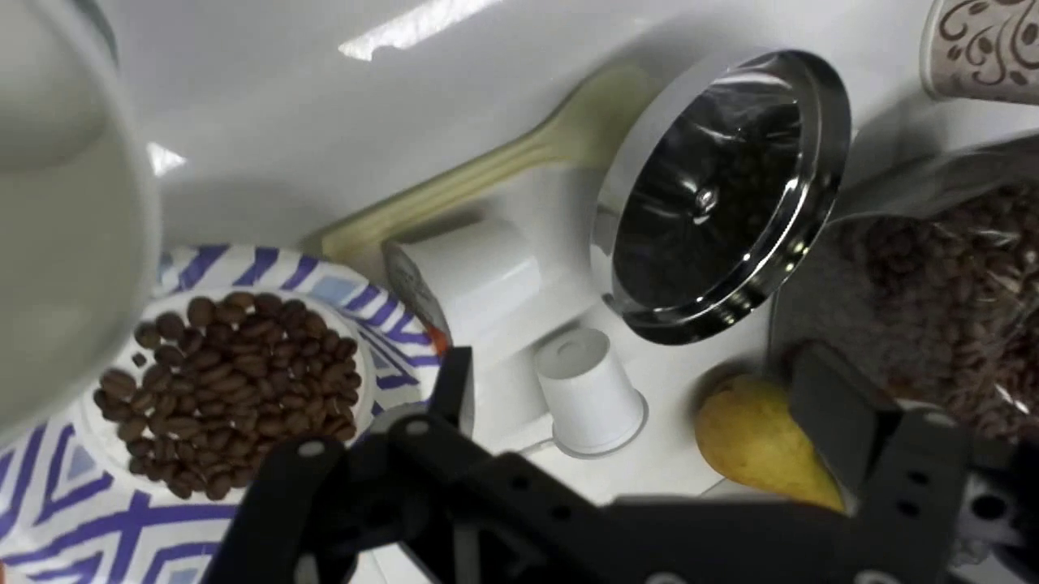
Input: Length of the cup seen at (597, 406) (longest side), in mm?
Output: It's about 61 millimetres long.
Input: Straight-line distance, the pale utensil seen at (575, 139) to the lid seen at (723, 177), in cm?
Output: That's roughly 7.3 centimetres.
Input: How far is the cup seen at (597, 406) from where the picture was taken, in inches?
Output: The depth is 10.8 inches.
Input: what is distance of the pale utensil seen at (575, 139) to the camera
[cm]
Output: Close to 23.8 centimetres.
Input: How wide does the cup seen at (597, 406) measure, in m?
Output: Probably around 0.039 metres.
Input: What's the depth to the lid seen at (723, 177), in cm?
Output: It's roughly 26.4 centimetres from the lens.
